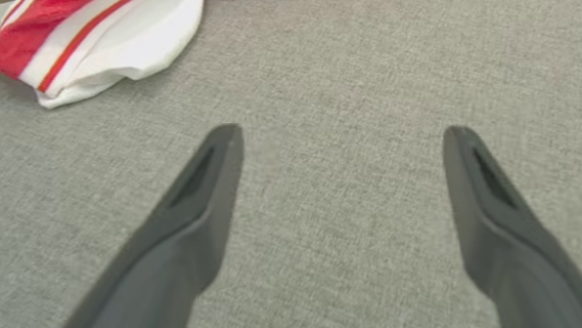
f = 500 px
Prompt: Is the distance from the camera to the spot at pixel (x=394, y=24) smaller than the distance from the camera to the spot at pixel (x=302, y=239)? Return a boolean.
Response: false

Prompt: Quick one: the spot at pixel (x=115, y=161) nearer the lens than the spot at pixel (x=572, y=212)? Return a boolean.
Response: false

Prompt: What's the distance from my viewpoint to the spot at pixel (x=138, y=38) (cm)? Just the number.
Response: 22.7

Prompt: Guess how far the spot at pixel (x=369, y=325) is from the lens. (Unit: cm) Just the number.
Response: 16.3

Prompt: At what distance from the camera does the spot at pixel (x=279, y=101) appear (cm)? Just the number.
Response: 21.8

